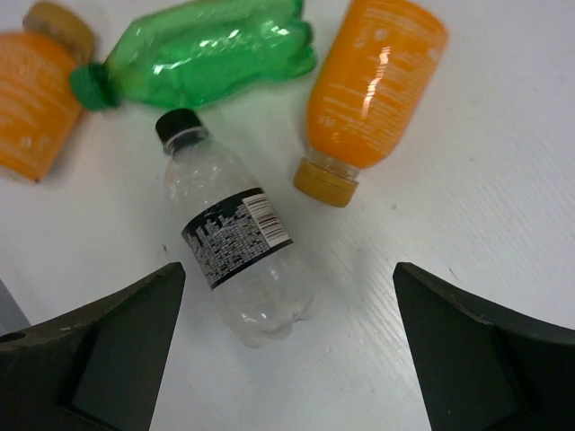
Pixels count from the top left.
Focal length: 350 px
- Would a block dropped immediately to the image-left of the orange bottle at (x=390, y=44) crowd the space between the orange bottle at (x=390, y=44) and the green plastic bottle at (x=189, y=54)?
- Yes
- Turn this photo upside down. Is the gripper then to the right or left of the green plastic bottle at (x=189, y=54)?
- Left
